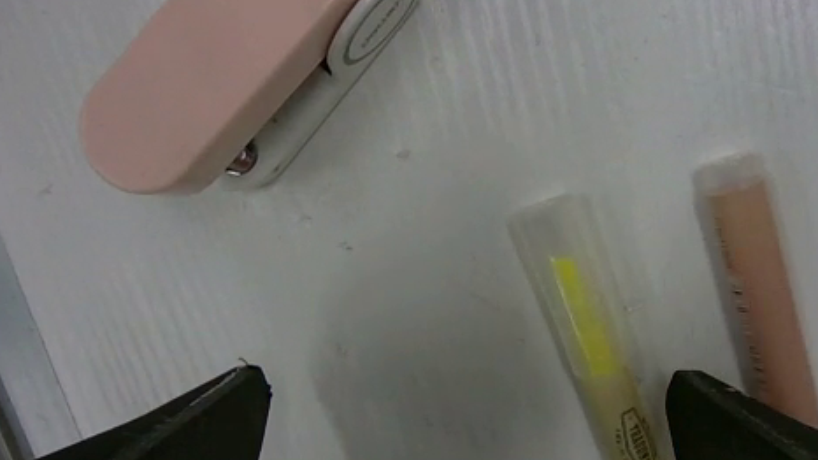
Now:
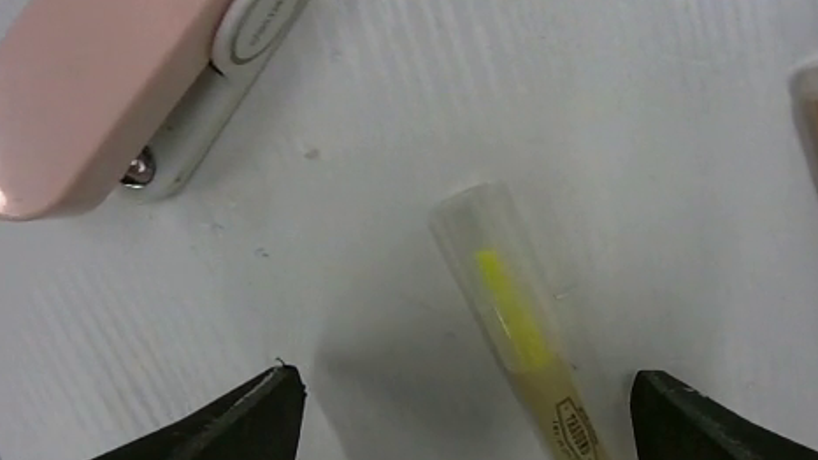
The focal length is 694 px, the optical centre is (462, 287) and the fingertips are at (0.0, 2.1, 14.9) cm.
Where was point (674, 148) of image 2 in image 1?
[755, 171]
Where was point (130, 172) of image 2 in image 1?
[235, 160]
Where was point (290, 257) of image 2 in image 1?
[372, 252]
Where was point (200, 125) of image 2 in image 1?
[302, 120]
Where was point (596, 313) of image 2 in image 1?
[666, 326]
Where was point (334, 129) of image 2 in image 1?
[427, 132]
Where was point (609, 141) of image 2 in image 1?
[693, 160]
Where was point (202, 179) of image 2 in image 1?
[296, 172]
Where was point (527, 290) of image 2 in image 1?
[600, 300]
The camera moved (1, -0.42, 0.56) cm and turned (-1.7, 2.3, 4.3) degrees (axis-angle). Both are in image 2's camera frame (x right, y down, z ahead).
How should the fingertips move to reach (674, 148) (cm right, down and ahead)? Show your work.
In image 1: (755, 171)
Lens distortion: small
Without the rotation = (755, 171) rotated by (1.7, -2.3, -4.3) degrees = (714, 131)
Disparity in x = 714 - 674 = 40 px
Pixels from centre = 714 - 462 = 252 px
Depth = (focal length × move right - pixels from centre × move ahead) / disparity = (694 × 1 - 252 × 0.56) / 40 = (694 - 141.12) / 40 = 552.88 / 40 = 13.8 cm
Right of the camera = (x - centre x) × depth / focal length = (674 - 462) × 13.8 / 694 = 4.2 cm
Down from the camera = (y - centre y) × depth / focal length = (148 - 287) × 13.8 / 694 = -2.8 cm
Offset = (right, down, depth) - fingertips = (4.2, -2.8, 13.8) - (0.0, 2.1, 14.9) = (4.2, -4.9, -1.1) cm
Would closing now pinch that exact spot? no
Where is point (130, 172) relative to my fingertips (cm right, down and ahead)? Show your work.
In image 1: (235, 160)
Lens distortion: small
Without the rotation = (235, 160) rotated by (1.7, -2.3, -4.3) degrees = (192, 155)
Disparity in x = 192 - 130 = 62 px
Pixels from centre = 192 - 462 = -270 px
Depth = (focal length × move right - pixels from centre × move ahead) / disparity = (694 × 1 - (-270) × 0.56) / 62 = (694 - (-151.2)) / 62 = 845.2 / 62 = 13.6 cm
Right of the camera = (x - centre x) × depth / focal length = (130 - 462) × 13.6 / 694 = -6.5 cm
Down from the camera = (y - centre y) × depth / focal length = (172 - 287) × 13.6 / 694 = -2.3 cm
Offset = (right, down, depth) - fingertips = (-6.5, -2.3, 13.6) - (0.0, 2.1, 14.9) = (-6.5, -4.4, -1.3) cm
Would closing now pinch that exact spot? no
